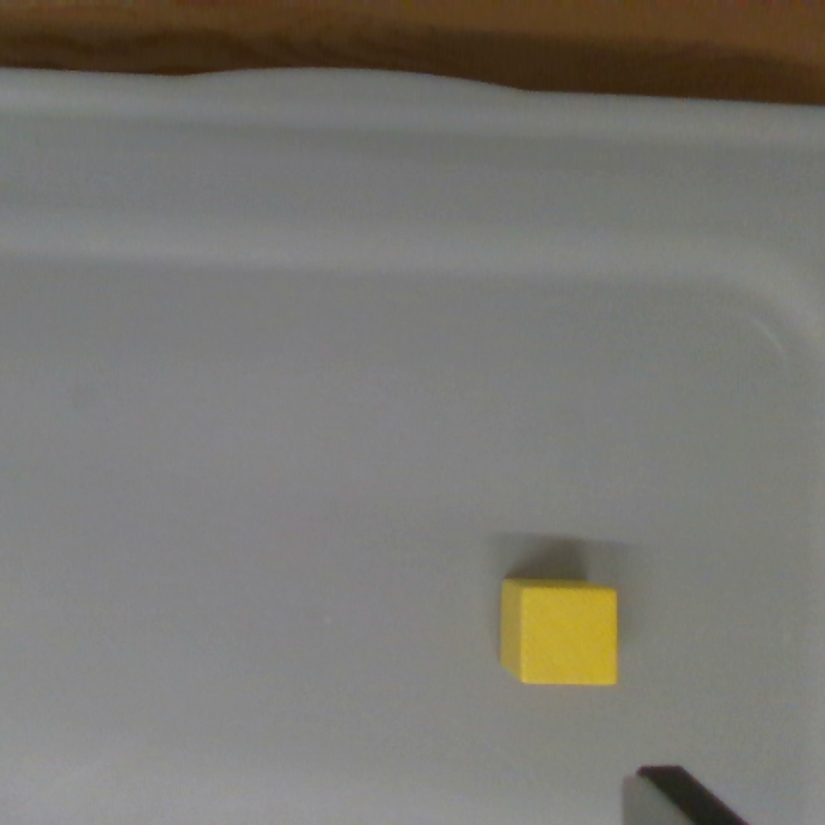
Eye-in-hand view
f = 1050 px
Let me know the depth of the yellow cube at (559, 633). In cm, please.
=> I'd estimate 48 cm.
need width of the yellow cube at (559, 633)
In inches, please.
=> 2 in or so.
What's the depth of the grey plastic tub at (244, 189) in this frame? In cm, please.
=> That's 53 cm.
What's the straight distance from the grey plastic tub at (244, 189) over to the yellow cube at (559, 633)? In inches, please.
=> 10 in
